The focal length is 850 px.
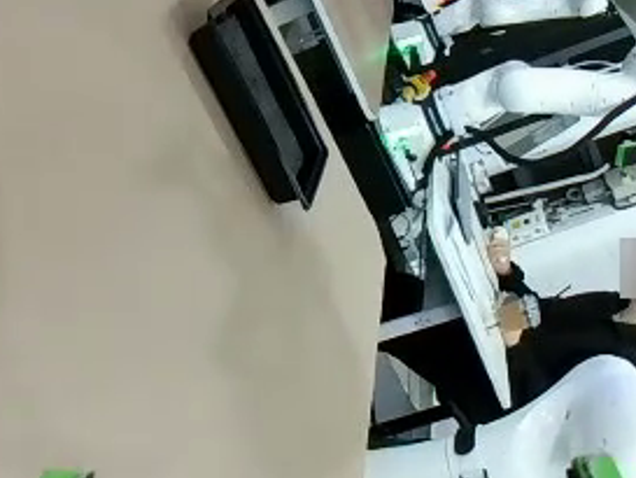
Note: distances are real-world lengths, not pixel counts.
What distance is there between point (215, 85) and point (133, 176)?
0.621 feet

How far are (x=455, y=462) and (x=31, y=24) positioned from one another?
2.311 feet

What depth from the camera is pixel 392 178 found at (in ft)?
6.451

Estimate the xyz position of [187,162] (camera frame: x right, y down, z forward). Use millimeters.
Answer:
(-92, -54, 592)

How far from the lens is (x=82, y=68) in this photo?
0.494 metres

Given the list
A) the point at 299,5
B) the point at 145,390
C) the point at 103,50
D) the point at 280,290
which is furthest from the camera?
the point at 299,5

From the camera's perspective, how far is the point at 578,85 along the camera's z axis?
1893 mm

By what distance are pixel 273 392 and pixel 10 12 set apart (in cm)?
31.6

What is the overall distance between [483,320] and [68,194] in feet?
6.239

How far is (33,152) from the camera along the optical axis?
0.422 meters

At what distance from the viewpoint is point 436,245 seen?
6.575 ft

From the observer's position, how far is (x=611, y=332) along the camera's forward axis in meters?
2.803

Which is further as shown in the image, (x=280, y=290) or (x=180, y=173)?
(x=280, y=290)

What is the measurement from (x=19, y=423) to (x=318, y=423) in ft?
1.130

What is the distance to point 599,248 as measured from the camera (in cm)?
470.9

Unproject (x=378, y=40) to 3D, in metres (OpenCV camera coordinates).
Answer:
(0.166, -0.548, 2.291)

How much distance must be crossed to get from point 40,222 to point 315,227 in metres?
0.424

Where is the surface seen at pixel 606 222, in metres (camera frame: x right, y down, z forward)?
(1.714, -0.099, 4.823)

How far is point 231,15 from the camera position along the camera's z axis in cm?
73.6

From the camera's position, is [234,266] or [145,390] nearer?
[145,390]

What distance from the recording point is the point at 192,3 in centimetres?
69.5

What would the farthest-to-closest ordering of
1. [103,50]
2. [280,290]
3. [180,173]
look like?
[280,290]
[180,173]
[103,50]

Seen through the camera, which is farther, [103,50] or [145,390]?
[103,50]
